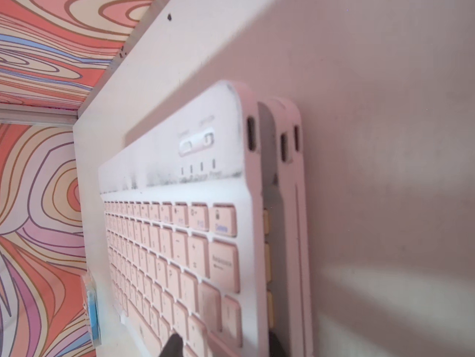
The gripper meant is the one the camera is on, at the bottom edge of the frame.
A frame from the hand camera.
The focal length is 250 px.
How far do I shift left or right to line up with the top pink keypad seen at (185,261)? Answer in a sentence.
The sideways correction needed to align the end effector with the top pink keypad seen at (185,261) is 1.7cm left.

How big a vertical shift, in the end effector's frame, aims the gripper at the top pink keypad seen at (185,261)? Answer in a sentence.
To bring the jaws onto the top pink keypad seen at (185,261) vertically in the wrist view, the gripper should travel 1.6cm up.

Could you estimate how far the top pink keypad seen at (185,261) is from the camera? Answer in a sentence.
In camera coordinates, the top pink keypad seen at (185,261) has a depth of 11.4cm.

